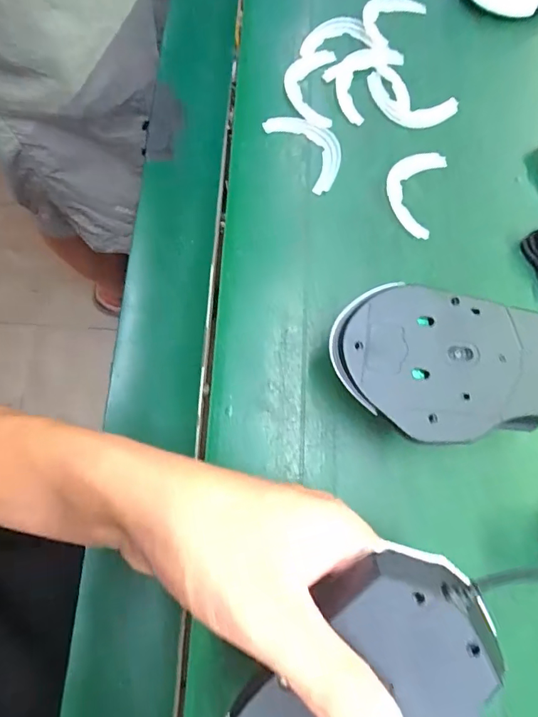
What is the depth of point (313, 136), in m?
0.322
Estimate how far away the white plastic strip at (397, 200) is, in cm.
31.7
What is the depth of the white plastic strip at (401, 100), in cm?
33.8
